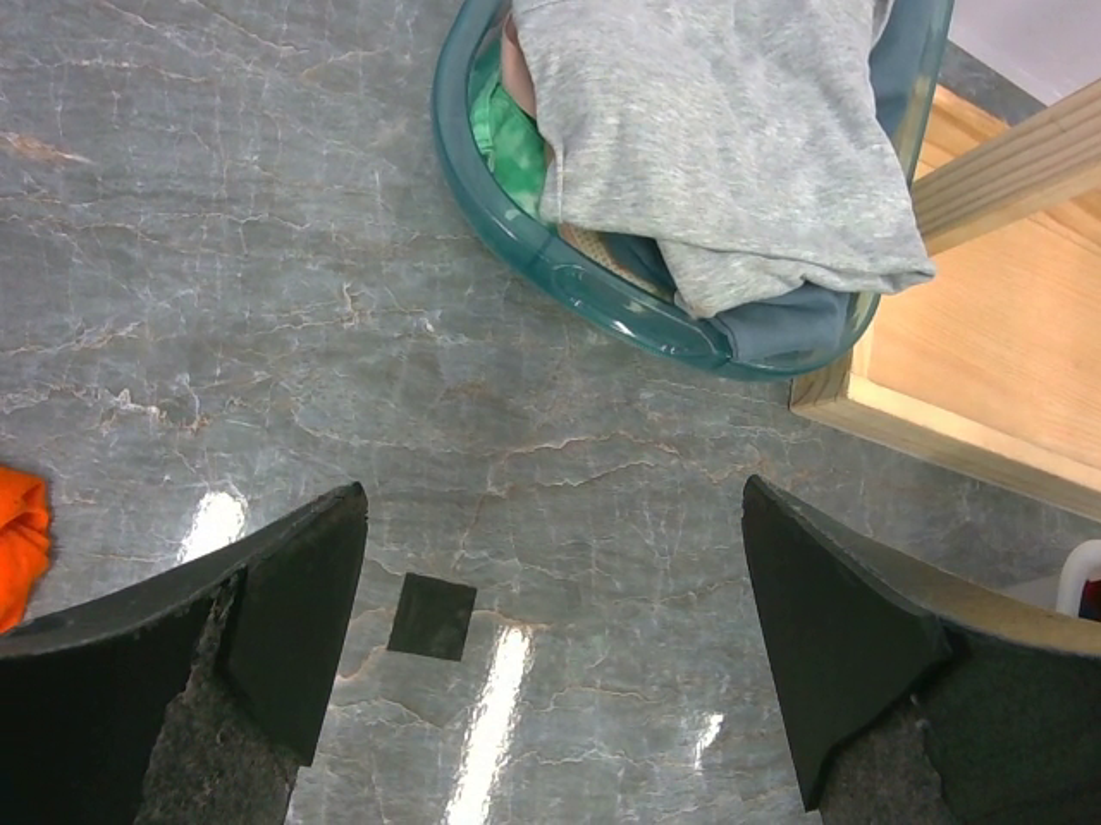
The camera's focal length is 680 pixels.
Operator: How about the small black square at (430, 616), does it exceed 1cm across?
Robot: yes
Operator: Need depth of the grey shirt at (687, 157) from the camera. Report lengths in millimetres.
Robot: I'd estimate 297mm.
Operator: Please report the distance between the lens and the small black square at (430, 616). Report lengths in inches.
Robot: I'd say 13.1in.
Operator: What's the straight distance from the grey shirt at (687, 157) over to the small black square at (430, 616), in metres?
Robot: The distance is about 0.248m.
